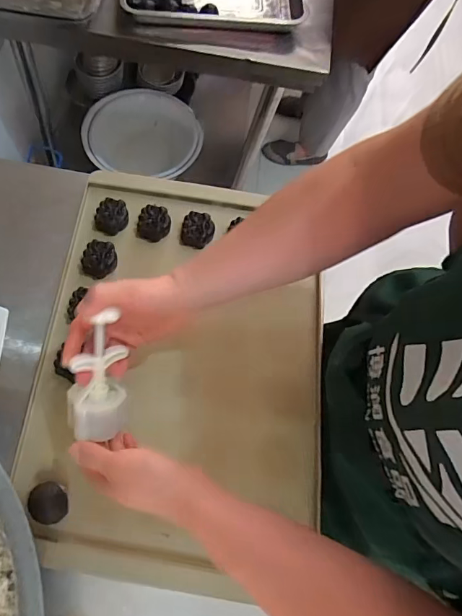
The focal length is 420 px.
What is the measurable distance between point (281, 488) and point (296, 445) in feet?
0.194

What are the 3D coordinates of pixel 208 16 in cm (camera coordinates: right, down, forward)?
(-5.0, -55.4, 77.6)

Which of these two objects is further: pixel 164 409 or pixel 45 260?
pixel 45 260

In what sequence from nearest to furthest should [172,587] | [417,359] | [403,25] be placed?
1. [417,359]
2. [172,587]
3. [403,25]

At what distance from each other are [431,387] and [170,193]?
0.499 meters

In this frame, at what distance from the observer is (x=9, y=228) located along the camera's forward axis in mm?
634

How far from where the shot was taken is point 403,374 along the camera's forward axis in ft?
1.223

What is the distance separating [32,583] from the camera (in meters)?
0.393

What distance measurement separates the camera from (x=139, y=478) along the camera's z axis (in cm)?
39.2

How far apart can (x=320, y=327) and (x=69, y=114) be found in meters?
1.198

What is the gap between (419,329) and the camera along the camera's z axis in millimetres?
376

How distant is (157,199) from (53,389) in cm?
34.2

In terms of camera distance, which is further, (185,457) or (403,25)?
(403,25)

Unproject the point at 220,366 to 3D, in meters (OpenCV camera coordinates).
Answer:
(-0.024, 0.081, 0.616)

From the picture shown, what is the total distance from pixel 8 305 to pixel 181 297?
13.59 inches

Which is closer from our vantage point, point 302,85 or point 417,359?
point 417,359

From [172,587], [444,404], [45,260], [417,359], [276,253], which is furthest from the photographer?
[45,260]

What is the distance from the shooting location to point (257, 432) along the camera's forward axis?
23.60 inches

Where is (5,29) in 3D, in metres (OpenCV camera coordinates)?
(-0.463, -0.569, 0.762)

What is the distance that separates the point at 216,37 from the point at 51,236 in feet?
1.674

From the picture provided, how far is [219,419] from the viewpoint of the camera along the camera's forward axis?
1.952ft

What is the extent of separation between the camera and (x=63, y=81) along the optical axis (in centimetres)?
123.8

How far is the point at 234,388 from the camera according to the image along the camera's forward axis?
613mm
